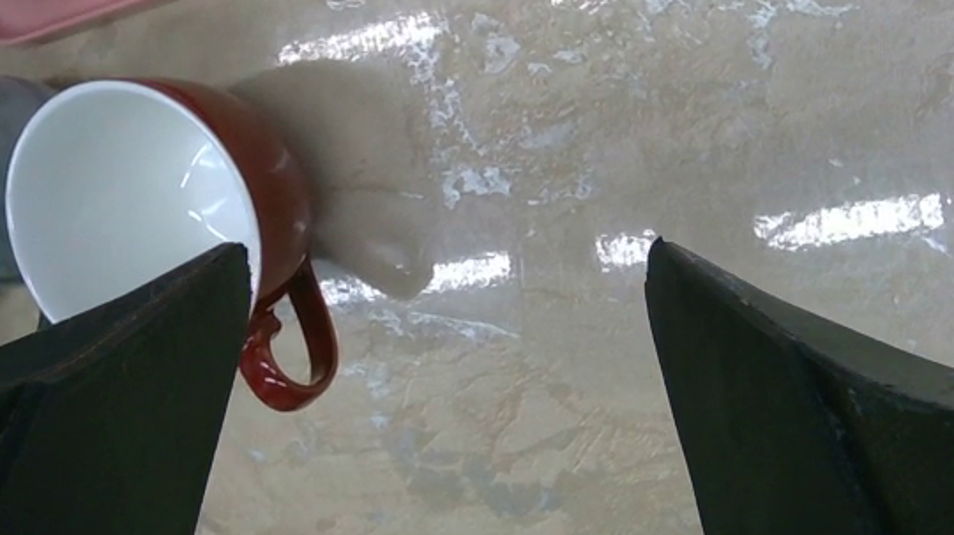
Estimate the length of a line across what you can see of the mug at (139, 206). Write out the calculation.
True span ~ 12.2 cm
Endpoints: (13, 157), (314, 275)
Span in the image = sqrt((314 - 13)**2 + (275 - 157)**2) = 323 px
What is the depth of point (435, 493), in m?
0.327
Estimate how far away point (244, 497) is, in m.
0.363
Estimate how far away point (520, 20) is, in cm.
27.0
